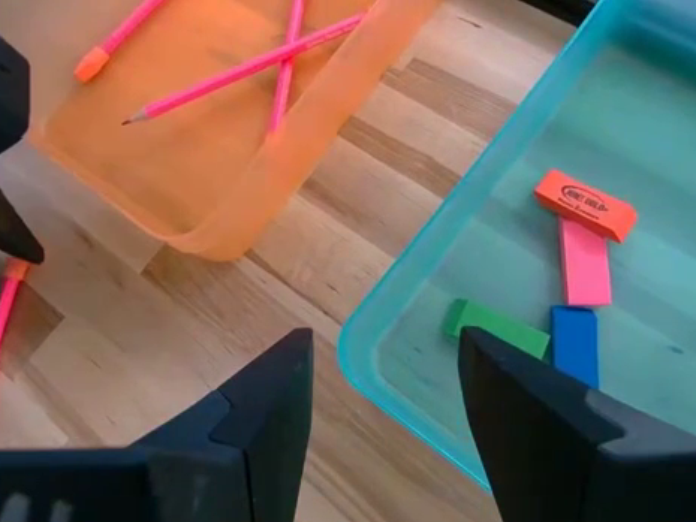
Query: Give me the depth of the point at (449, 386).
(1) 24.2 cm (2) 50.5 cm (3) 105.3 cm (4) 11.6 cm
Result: (1)
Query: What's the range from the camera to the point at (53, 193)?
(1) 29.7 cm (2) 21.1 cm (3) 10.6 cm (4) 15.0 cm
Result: (1)
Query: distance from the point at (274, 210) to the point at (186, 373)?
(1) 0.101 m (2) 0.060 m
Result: (1)
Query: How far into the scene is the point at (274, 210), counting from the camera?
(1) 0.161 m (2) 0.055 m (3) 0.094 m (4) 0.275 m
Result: (4)
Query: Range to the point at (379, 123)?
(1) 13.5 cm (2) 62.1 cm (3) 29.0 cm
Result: (3)
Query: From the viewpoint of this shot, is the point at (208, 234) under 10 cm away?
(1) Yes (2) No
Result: (2)
